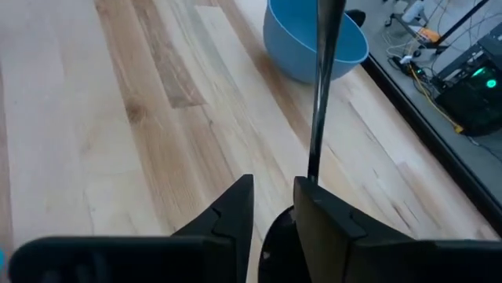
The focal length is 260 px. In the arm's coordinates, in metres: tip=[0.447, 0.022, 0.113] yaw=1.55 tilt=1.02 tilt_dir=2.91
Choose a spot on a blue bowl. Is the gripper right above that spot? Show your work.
Blue bowl: pixel (300, 23)
Where the gripper would land: (213, 253)
Error right in the image ≈ 0.098 m
Error up in the image ≈ 0.338 m
Image right, in the arm's axes = (cos(yaw), sin(yaw)) = (cos(1.55), sin(1.55)) = (0.021, 1.000)
Image up, in the arm's axes = (-sin(yaw), cos(yaw)) = (-1.000, 0.021)
Move = error right · image right + error up · image up = 0.098 · (0.021, 1.000) + 0.338 · (-1.000, 0.021) = (-0.336, 0.105) m
Goal = tip + move = (0.447, 0.022) + (-0.336, 0.105) = (0.111, 0.127) m
Distance to move = √((-0.336)² + 0.105²) = 0.352 m
Lined up (within 0.02 m)? 0.352 ≥ 0.02, so no
